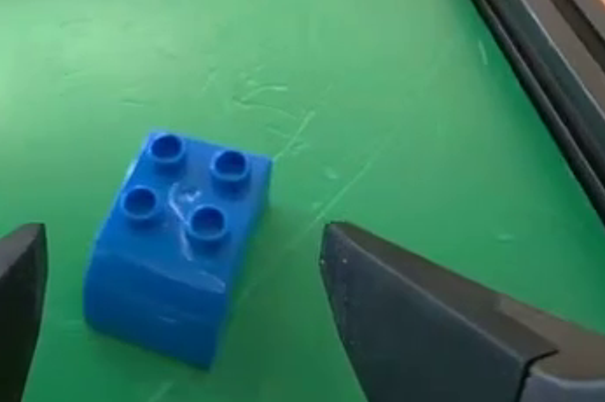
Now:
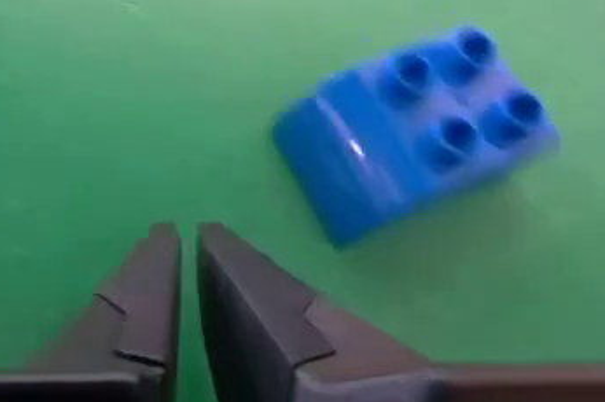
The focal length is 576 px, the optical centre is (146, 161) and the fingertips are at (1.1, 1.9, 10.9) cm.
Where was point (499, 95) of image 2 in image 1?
[210, 163]
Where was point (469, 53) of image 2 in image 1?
[163, 154]
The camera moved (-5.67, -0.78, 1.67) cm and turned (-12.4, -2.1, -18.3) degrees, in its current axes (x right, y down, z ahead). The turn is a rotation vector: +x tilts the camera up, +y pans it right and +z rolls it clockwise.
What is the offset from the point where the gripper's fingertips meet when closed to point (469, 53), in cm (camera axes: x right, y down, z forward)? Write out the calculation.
Same point in image 1: (163, 154)
Lens distortion: small
Corrected for the turn = (163, 154) rotated by (12.4, 2.1, 18.3) degrees = (206, 38)
Parallax in x = 206 - 469 = -263 px
Pixels from centre = 206 - 146 = 60 px
Depth = (focal length * move right - pixels from centre * move ahead) / parallax = (576 * (-5.67) - 60 * 1.67) / (-263) = (-3265.92 - 100.2) / (-263) = -3366.12 / (-263) = 12.8 cm
Right of the camera = (x - centre x) * depth / focal length = (469 - 146) * 12.8 / 576 = 7.2 cm
Down from the camera = (y - centre y) * depth / focal length = (53 - 161) * 12.8 / 576 = -2.4 cm
Offset = (right, down, depth) - fingertips = (7.2, -2.4, 12.8) - (1.1, 1.9, 10.9) = (6.1, -4.3, 1.9) cm
Between the fingers? no
